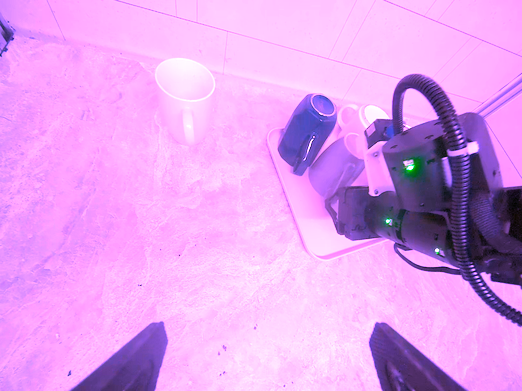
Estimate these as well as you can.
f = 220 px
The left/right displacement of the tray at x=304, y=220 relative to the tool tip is 62 millimeters right.
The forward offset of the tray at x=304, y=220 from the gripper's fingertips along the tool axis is 279 millimeters.
